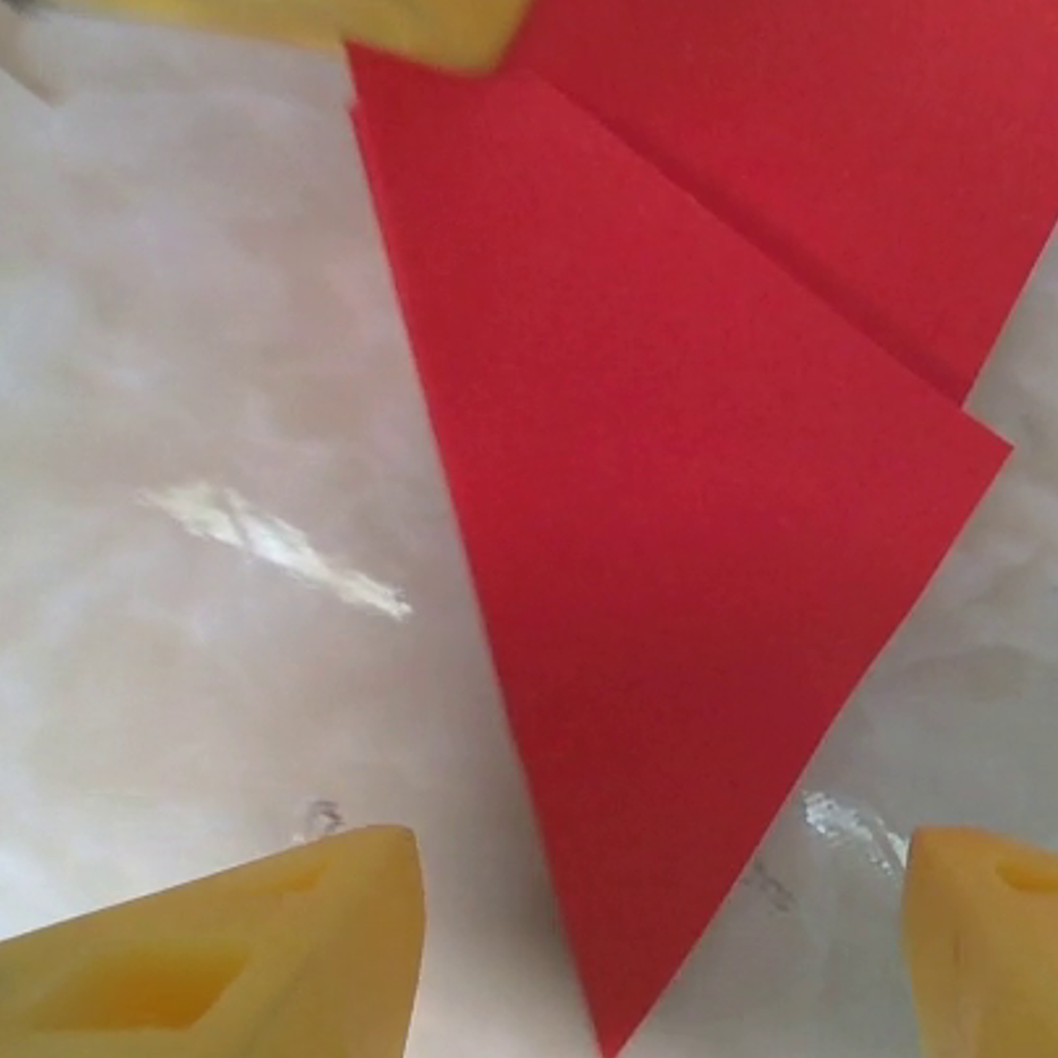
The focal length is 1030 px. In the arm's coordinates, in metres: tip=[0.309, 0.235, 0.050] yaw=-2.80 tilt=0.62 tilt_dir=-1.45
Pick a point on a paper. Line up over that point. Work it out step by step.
Paper: at (687, 451)
Where the gripper would land: (616, 806)
Gap right in the picture ≈ 0.009 m
Gap up in the picture ≈ 0.047 m
Picture right, in the arm's axes = (cos(yaw), sin(yaw)) = (cos(-2.80), sin(-2.80)) = (-0.942, -0.335)
Picture up, in the arm's axes = (-sin(yaw), cos(yaw)) = (0.335, -0.942)
Move = gap right · picture right + gap up · picture up = 0.009 · (-0.942, -0.335) + 0.047 · (0.335, -0.942) = (0.007, -0.047) m
Target = tip + move = (0.309, 0.235) + (0.007, -0.047) = (0.316, 0.188) m
Length of the move = √(0.007² + (-0.047)²) = 0.048 m
Lined up before the move (within 0.02 m)? 0.048 ≥ 0.02, so no
